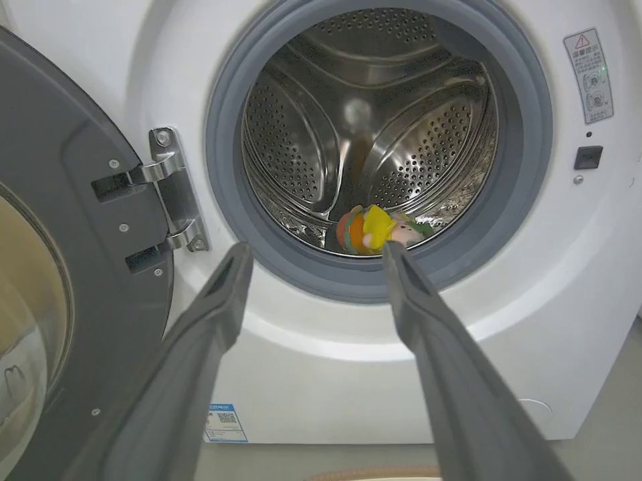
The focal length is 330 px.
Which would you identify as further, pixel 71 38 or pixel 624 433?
pixel 624 433

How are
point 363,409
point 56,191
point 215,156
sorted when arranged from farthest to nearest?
point 363,409, point 215,156, point 56,191

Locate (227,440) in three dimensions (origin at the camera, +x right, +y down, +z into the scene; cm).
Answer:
(-16.0, 34.3, 56.0)

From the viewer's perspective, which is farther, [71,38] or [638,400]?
[638,400]

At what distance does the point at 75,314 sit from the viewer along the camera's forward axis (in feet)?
0.95

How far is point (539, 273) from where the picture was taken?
0.37 meters

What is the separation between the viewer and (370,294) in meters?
0.41

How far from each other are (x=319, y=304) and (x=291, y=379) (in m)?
0.13

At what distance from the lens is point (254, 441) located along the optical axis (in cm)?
55.5

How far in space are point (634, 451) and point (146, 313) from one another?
0.75 metres

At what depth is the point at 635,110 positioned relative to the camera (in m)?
0.27

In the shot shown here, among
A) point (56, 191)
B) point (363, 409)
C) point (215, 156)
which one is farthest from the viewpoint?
point (363, 409)

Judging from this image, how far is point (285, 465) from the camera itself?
54.7 cm

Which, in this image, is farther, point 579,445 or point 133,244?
point 579,445

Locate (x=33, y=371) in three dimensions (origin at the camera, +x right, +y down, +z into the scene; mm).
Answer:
(-195, 89, 217)

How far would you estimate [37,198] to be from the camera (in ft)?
0.81

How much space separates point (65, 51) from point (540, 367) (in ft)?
2.04

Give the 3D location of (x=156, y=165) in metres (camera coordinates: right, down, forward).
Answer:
(-0.156, -0.071, 0.307)

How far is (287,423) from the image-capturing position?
1.708 ft

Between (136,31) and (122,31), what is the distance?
1.2cm

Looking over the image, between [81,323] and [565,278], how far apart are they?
49.3 centimetres

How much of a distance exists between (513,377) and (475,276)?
16.6 cm

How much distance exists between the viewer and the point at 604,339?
0.39 meters
